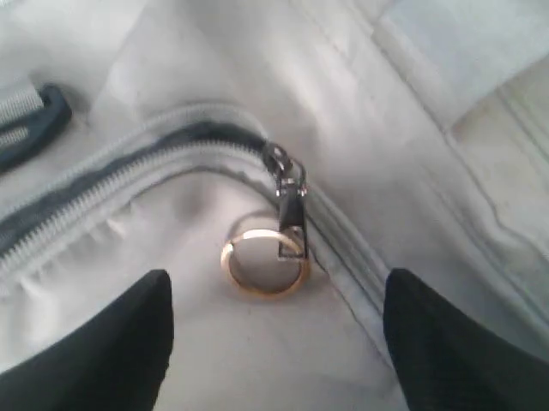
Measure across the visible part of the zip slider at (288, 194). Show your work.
True span ≈ 4.0 cm
Opposite edges: (281, 148), (299, 260)
Span in pixels = √((299 − 281)² + (260 − 148)²) = 113 px
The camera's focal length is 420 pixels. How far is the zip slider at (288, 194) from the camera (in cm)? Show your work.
Distance from the camera = focal length × true span / span in pixels = 420 × 4.0 / 113 = 14.9 cm
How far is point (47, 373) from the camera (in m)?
0.069
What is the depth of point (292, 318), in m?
0.152
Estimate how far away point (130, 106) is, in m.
0.159
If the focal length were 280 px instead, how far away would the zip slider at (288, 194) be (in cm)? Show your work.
Distance from the camera = focal length × true span / span in pixels = 280 × 4.0 / 113 = 9.9 cm
